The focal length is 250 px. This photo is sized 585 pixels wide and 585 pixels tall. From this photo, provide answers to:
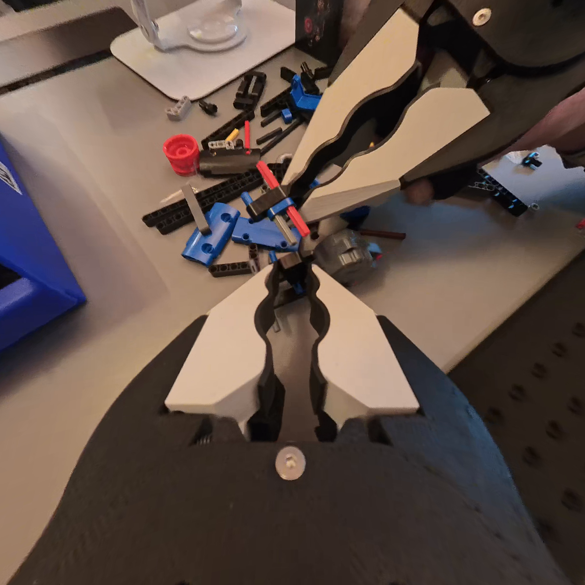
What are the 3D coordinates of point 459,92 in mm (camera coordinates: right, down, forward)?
(71, -85, 104)

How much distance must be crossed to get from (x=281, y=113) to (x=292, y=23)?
0.177m

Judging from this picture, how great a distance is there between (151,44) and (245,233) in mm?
316

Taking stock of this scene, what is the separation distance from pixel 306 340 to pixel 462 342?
0.367ft

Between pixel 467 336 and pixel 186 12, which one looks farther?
pixel 186 12

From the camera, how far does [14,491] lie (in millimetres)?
144

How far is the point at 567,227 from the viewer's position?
213 millimetres

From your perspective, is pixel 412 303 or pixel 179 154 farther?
pixel 179 154

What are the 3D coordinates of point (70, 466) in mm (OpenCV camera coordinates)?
(-135, 106, 149)

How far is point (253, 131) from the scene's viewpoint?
257 mm

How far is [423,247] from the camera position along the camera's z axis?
206mm

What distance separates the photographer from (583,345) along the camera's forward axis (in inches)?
6.13

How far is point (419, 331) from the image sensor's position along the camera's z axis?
0.179 m

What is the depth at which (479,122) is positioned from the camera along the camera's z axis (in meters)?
0.103

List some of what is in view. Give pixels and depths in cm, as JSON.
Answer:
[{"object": "red wheel hub", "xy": [180, 153], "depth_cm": 22.7}, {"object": "black perforated board", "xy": [538, 379], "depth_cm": 14.8}]

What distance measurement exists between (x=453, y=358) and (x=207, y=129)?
1.018 ft

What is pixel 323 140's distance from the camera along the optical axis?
12.7cm

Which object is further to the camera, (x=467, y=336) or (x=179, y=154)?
(x=179, y=154)
